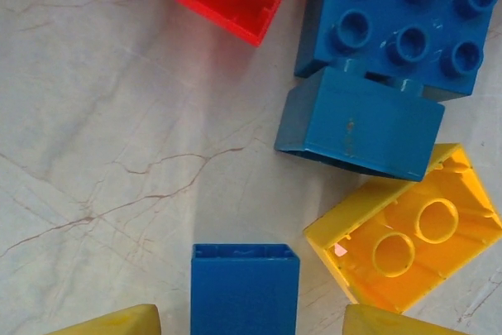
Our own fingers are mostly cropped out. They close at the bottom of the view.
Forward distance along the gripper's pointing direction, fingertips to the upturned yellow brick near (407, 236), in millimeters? 13 mm
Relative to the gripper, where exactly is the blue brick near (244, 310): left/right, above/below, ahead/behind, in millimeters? 2 mm left, 2 mm up, 3 mm forward
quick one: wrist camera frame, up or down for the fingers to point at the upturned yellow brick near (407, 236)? Up
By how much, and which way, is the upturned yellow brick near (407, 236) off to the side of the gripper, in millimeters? 46 mm right
